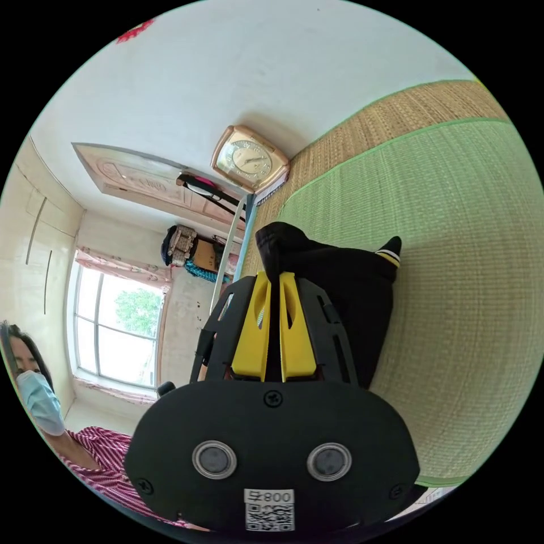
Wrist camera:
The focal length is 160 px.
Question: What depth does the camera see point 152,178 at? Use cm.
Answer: The camera is 110.9 centimetres from point 152,178.

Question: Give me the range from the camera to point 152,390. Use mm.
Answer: Approximately 2495 millimetres.

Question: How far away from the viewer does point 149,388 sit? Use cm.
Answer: It's roughly 250.6 centimetres from the lens.

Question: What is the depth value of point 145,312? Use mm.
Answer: Somewhere near 2670 millimetres.

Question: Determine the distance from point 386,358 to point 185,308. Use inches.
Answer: About 135.2 inches.

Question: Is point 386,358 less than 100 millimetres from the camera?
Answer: nope

